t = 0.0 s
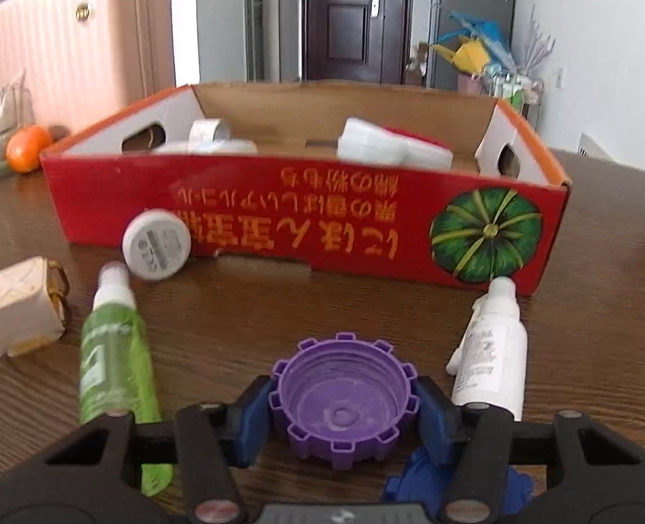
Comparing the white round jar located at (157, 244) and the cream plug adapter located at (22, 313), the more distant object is the white round jar.
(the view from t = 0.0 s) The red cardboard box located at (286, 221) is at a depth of 232 mm.
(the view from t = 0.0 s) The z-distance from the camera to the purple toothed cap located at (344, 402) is 136 mm.
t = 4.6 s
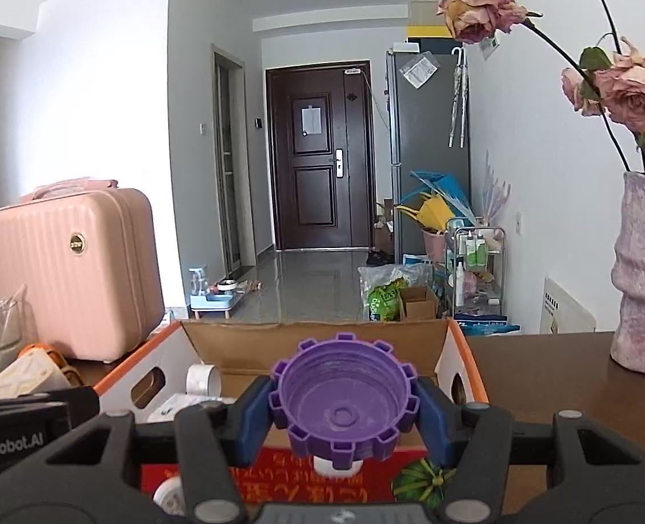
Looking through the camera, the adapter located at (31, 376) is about 167 mm away.
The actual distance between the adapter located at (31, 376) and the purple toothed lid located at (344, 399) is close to 152 mm.
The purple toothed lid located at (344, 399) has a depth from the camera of 138 mm.
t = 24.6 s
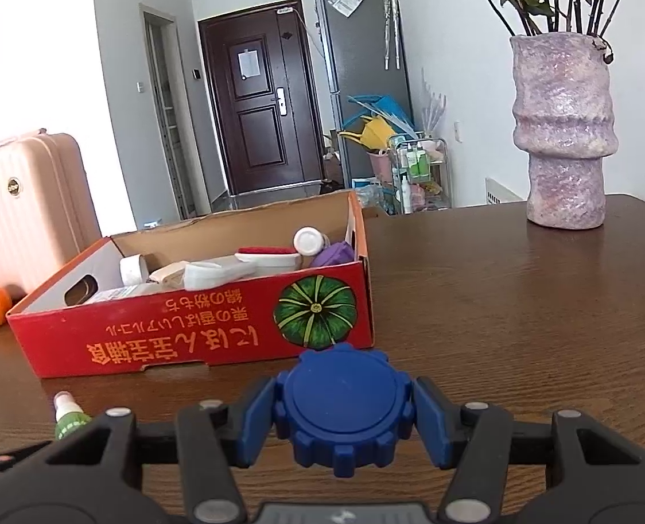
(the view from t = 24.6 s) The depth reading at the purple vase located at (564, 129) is 417 mm.
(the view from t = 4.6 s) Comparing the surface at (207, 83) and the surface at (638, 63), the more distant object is the surface at (207, 83).
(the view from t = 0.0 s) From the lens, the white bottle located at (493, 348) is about 159 mm away.
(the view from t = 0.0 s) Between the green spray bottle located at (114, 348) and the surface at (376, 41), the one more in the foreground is the green spray bottle located at (114, 348).
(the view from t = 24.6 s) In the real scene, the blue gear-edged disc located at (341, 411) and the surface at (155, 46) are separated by 4164 mm, point to point.
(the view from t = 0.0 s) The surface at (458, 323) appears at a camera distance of 212 mm.
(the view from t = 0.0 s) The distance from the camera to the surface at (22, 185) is 403 mm.
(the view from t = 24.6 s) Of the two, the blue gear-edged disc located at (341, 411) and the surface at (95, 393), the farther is the surface at (95, 393).
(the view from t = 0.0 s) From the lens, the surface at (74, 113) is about 459 mm away.
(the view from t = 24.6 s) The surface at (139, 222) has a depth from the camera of 2878 mm.
